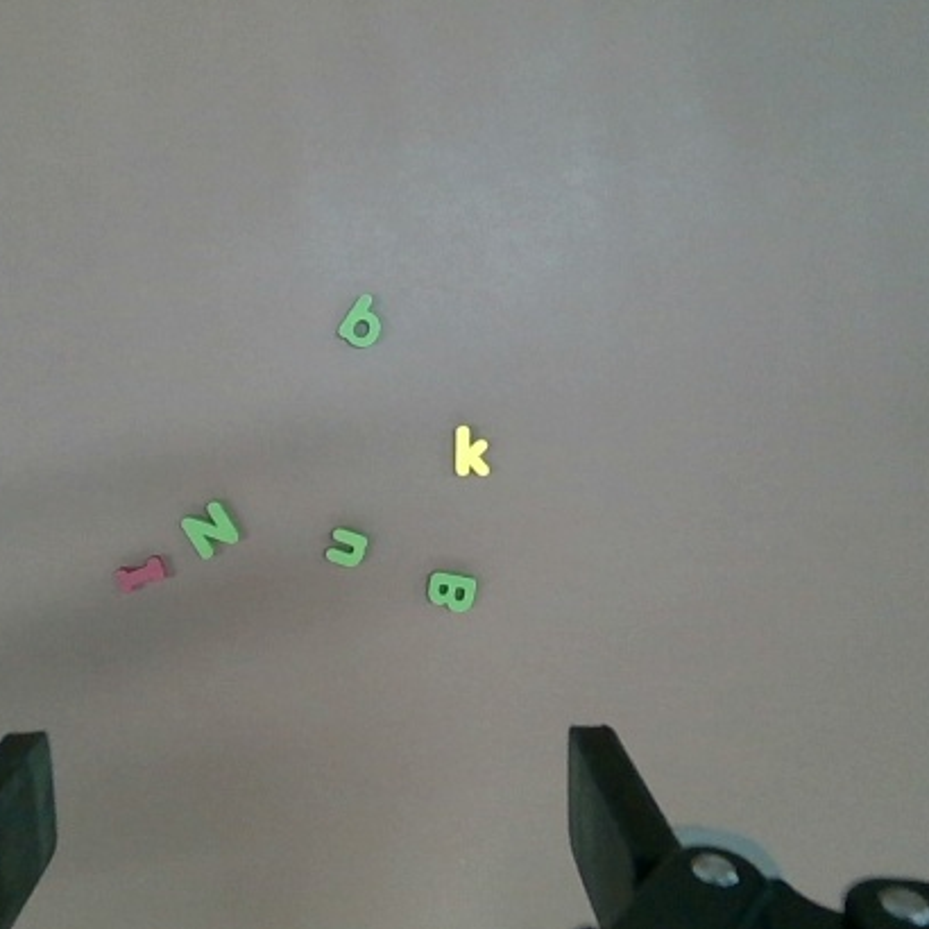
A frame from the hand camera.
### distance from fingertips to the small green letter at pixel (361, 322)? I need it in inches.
17.1 in, roughly.

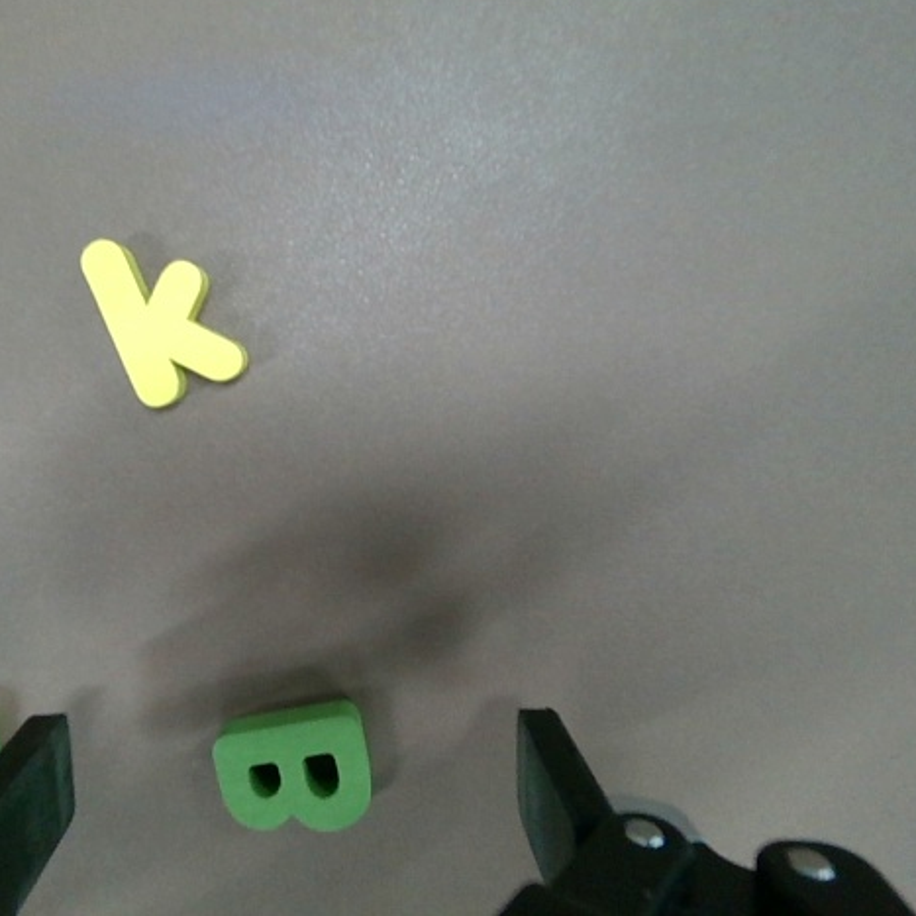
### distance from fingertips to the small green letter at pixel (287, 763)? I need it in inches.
0.4 in, roughly.

